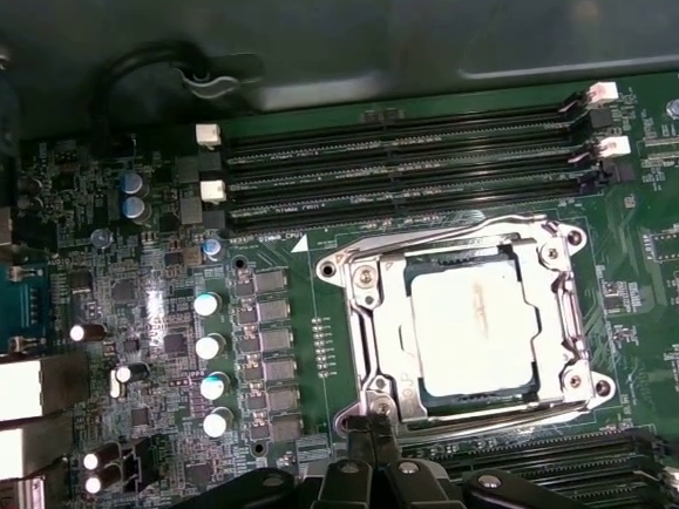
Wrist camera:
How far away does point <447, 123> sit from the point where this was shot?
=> 17.7 centimeters.
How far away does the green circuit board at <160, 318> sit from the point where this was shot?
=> 16.7 centimeters.
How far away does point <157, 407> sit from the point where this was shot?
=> 16.3 centimeters.
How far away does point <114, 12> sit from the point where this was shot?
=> 11.9 centimeters.
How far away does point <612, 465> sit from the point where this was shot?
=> 16.2 centimeters.
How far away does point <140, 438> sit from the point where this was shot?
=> 15.8 centimeters.
